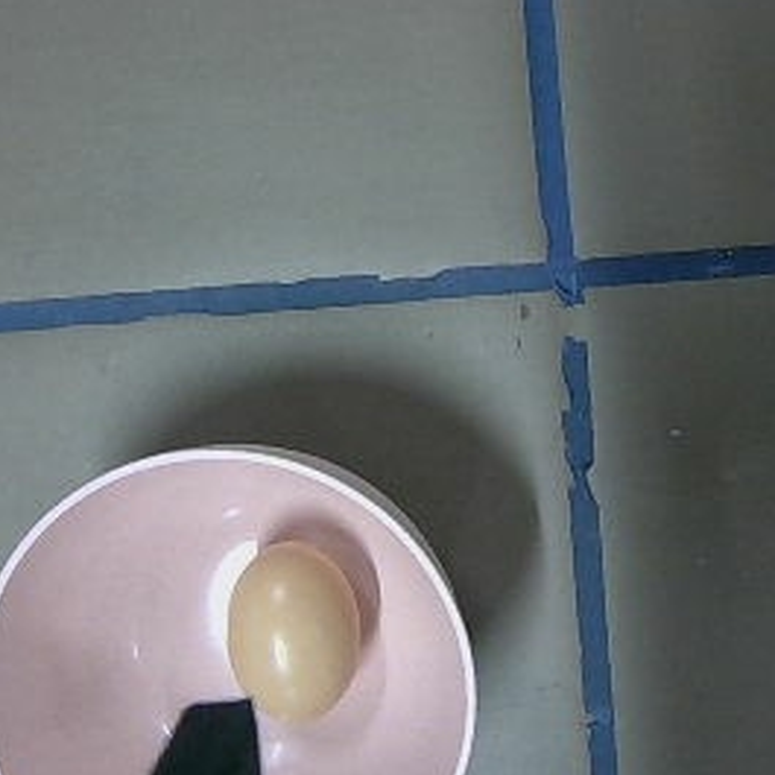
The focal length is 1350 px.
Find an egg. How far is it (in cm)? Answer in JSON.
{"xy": [293, 633], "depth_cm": 43.1}
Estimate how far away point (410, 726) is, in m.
0.44
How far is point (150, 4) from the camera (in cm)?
44.9
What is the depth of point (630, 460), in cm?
46.2
